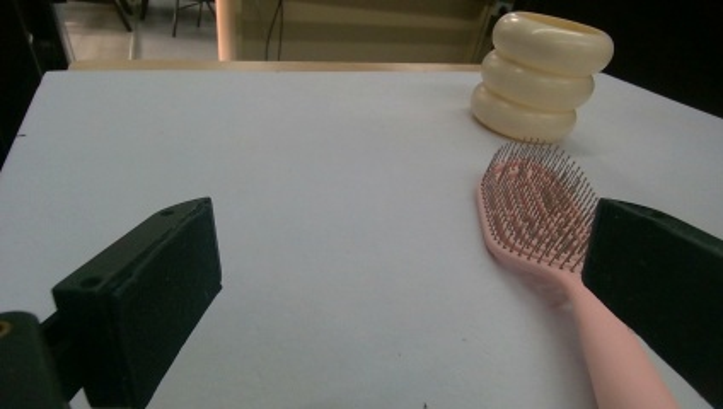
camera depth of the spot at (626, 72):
0.828 meters.
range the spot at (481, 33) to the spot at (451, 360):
1.866 meters.
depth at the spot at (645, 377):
0.135 meters.
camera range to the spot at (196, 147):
0.258 meters.
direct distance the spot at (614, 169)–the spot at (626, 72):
0.665 meters.
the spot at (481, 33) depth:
1.722 meters.
